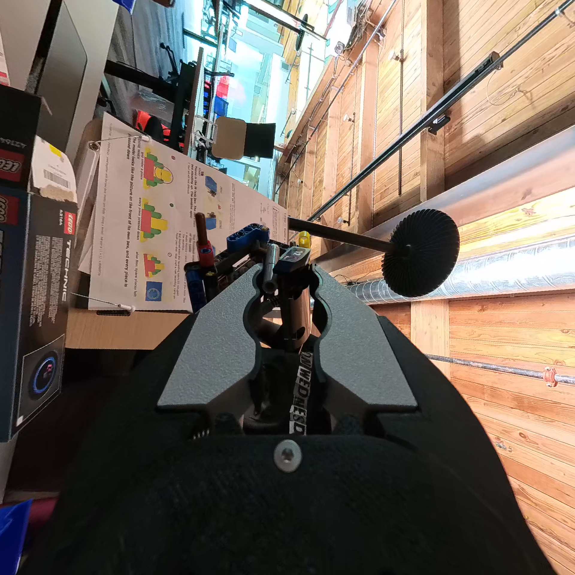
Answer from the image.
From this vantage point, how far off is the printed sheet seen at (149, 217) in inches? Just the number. 15.1
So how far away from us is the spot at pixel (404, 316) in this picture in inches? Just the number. 120.1
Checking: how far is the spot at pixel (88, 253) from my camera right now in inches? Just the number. 12.6
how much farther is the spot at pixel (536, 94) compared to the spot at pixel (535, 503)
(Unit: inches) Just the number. 12.1
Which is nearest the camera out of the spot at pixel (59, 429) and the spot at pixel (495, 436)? spot at pixel (59, 429)
